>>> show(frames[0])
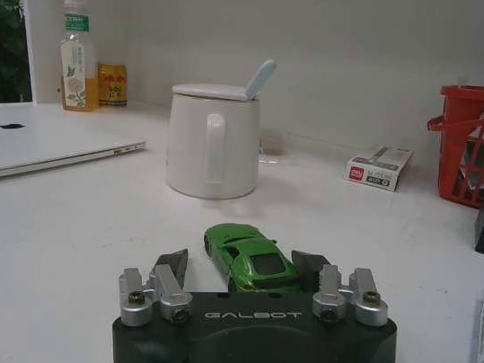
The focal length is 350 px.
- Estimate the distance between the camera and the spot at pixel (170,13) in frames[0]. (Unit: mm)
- about 757 millimeters
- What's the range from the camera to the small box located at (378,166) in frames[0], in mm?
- about 405 millimeters
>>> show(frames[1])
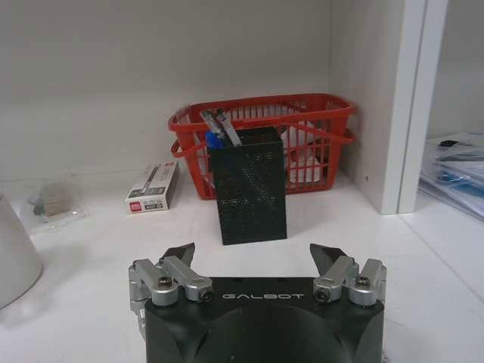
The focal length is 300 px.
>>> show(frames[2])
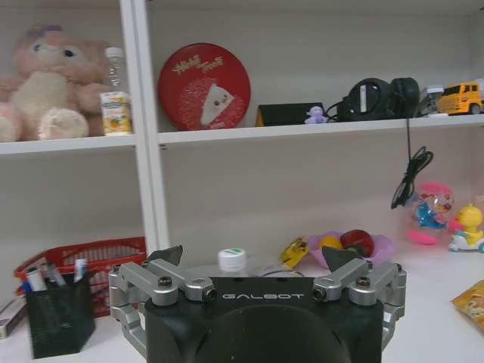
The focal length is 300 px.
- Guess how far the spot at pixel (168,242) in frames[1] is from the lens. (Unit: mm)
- about 337 millimeters
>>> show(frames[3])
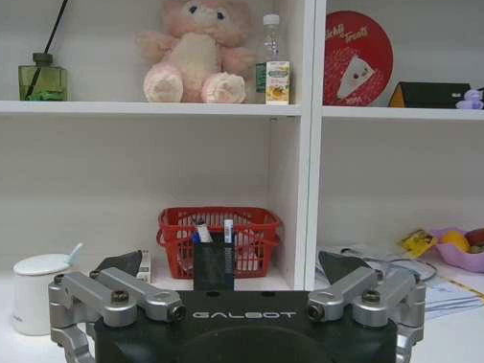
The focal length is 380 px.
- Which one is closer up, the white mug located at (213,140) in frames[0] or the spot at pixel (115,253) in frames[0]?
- the spot at pixel (115,253) in frames[0]
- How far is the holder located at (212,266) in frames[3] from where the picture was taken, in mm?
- about 642 millimeters
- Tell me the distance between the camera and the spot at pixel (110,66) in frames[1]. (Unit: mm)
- about 504 millimeters
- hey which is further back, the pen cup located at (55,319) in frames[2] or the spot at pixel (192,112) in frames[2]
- the spot at pixel (192,112) in frames[2]
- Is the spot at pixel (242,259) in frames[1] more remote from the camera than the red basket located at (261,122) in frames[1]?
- no
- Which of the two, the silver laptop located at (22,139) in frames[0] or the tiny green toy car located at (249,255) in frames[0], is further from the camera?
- the silver laptop
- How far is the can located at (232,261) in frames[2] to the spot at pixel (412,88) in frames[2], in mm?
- about 568 millimeters
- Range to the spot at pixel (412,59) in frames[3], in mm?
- about 929 millimeters
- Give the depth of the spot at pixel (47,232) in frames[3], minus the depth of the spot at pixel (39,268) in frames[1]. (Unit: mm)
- 549 millimeters
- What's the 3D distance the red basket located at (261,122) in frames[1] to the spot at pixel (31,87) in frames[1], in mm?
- about 438 millimeters
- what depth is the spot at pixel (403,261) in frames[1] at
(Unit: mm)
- about 271 millimeters
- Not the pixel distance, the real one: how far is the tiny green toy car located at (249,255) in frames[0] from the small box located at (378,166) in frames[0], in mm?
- about 265 millimeters
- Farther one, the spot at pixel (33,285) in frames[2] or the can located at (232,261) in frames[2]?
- the spot at pixel (33,285) in frames[2]
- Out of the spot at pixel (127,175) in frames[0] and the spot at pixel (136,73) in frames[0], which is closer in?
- the spot at pixel (127,175) in frames[0]
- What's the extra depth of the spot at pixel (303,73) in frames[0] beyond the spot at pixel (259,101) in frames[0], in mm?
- about 286 millimeters
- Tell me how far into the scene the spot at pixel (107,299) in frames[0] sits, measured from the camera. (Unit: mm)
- about 183 millimeters
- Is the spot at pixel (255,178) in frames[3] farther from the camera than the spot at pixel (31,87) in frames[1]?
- yes
